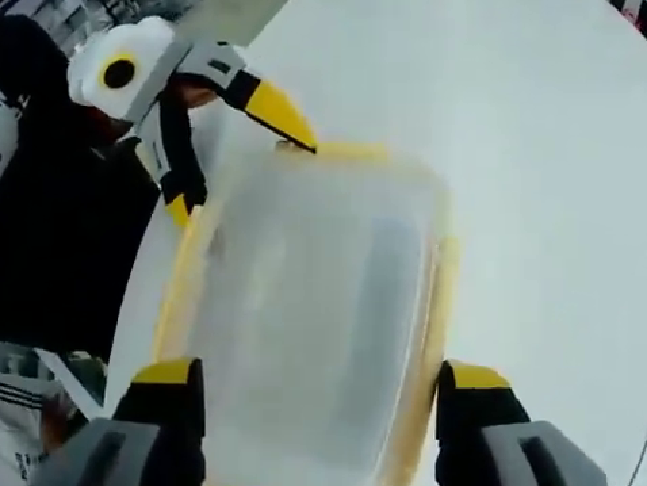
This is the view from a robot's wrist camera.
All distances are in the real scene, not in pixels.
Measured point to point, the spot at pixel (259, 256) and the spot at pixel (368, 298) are 3.6 in apart.
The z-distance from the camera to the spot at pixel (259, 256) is 8.9 in.
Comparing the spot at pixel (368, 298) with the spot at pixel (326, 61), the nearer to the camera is the spot at pixel (368, 298).
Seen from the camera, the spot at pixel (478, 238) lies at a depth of 7.7 in.
